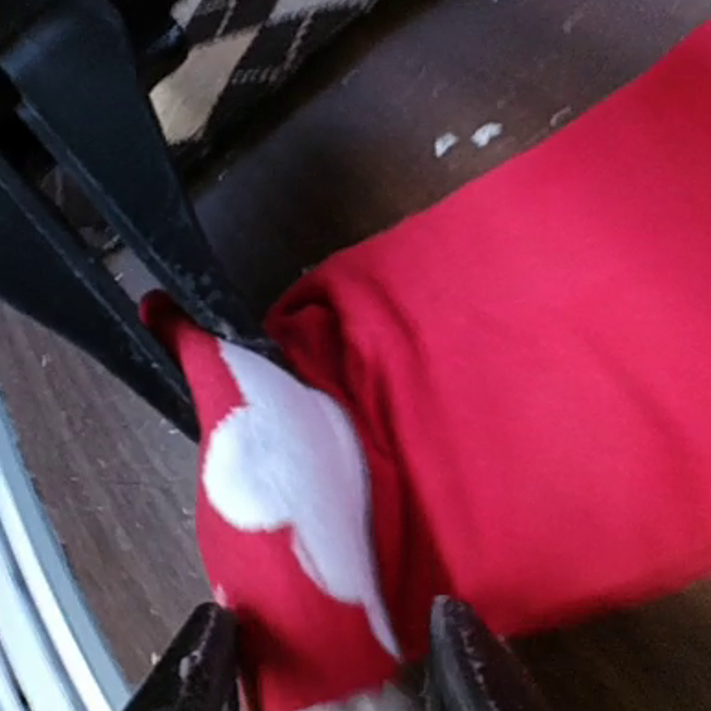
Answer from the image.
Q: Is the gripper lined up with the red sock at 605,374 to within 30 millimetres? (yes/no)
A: no
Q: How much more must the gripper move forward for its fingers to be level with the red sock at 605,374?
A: about 21 millimetres
